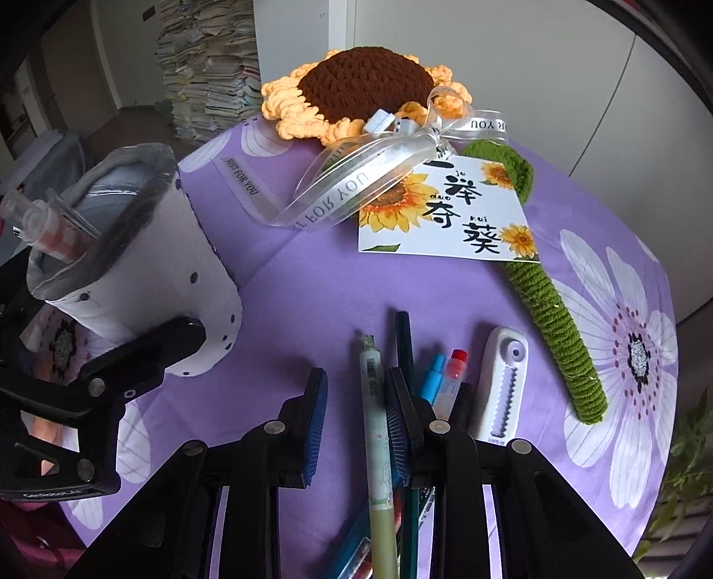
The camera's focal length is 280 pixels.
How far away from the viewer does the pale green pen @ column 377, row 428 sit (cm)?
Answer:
11 cm
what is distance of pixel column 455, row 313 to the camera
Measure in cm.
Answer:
15 cm
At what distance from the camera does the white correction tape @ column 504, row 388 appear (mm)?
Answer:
117 mm
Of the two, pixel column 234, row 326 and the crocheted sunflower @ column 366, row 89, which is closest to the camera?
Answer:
pixel column 234, row 326
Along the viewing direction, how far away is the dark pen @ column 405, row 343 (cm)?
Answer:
14 cm
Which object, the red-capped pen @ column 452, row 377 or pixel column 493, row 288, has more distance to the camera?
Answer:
pixel column 493, row 288
